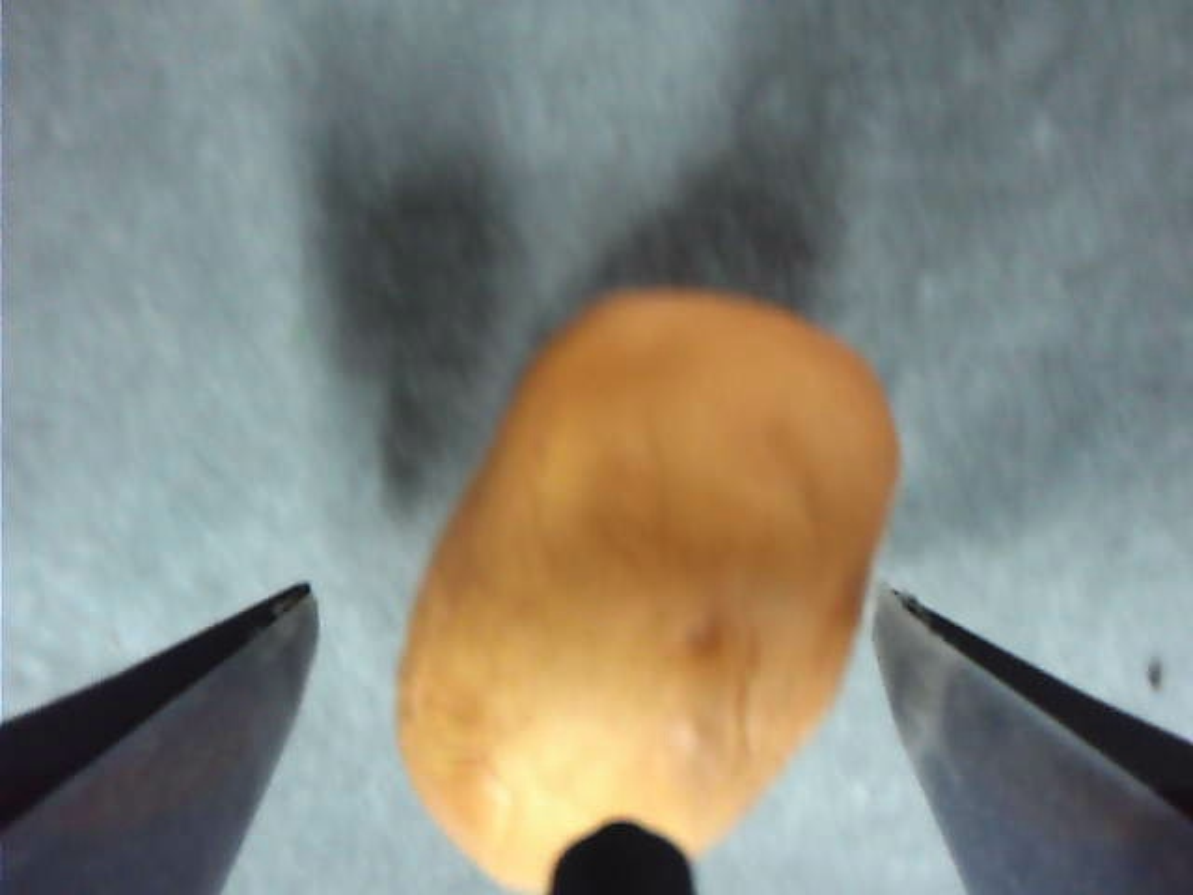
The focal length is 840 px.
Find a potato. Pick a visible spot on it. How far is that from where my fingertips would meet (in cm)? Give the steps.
Where the fingertips would meet: at (610, 607), depth ~ 13.4 cm
Potato: at (636, 616), depth ~ 9.7 cm
Ahead = object depth - fingertip depth = 9.7 - 13.4 = -3.7 cm
Right of the fingertips ~ 0.3 cm
Down from the fingertips ~ -0.6 cm
Distance = sqrt(ahead**2 + right**2 + down**2) = sqrt((-3.7)**2 + 0.3**2 + (-0.6)**2) = 3.8 cm
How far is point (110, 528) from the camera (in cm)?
15.9
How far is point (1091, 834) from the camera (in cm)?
8.7
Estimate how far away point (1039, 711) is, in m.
0.10
